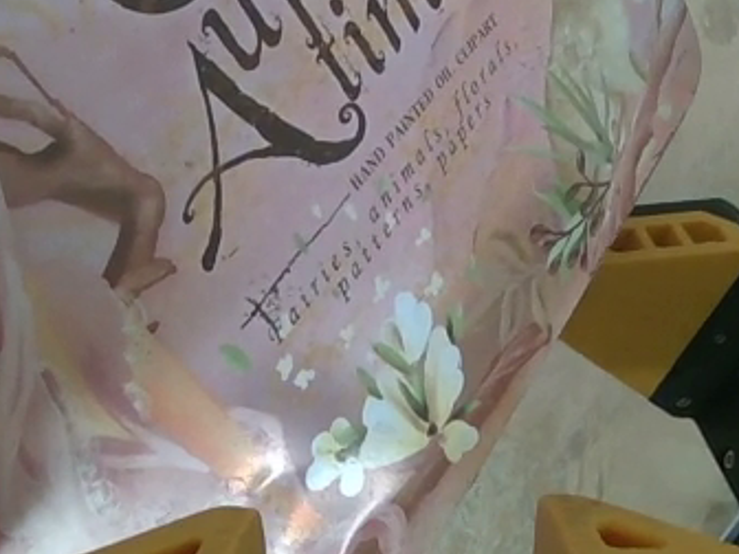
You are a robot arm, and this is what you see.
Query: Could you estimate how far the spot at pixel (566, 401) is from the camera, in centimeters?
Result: 32.7cm.
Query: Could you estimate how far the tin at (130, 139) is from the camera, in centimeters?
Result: 10.8cm.
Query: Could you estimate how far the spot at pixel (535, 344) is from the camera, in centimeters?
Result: 16.9cm.
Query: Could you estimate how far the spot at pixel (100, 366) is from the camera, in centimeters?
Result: 10.8cm.
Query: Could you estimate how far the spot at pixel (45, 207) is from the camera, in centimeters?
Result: 10.1cm.
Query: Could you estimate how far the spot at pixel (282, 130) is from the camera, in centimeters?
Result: 12.3cm.
